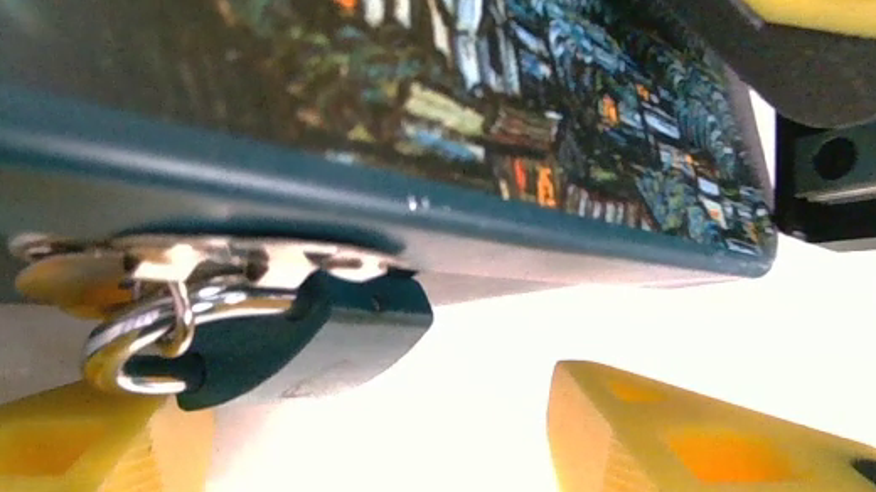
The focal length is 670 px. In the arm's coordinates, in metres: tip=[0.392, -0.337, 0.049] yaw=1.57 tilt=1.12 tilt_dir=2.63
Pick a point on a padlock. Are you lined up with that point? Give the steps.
Padlock: at (300, 334)
Where the gripper would land if lowered vertically: (246, 401)
Error right in the picture ≈ -0.031 m (measured parallel to the ground, though from here the point appears right of the landing spot)
Error up in the picture ≈ 0.001 m
Picture right, in the arm's axes = (cos(yaw), sin(yaw)) = (cos(1.57), sin(1.57)) = (0.001, 1.000)
Picture up, in the arm's axes = (-sin(yaw), cos(yaw)) = (-1.000, 0.001)
Move = error right × picture right + error up × picture up = -0.031 × (0.001, 1.000) + 0.001 × (-1.000, 0.001) = (-0.001, -0.031) m
New position = tip + move = (0.392, -0.337) + (-0.001, -0.031) = (0.391, -0.368) m
Distance to move = √((-0.001)² + (-0.031)²) = 0.031 m
Lined up (within 0.02 m)? 0.031 ≥ 0.02, so no
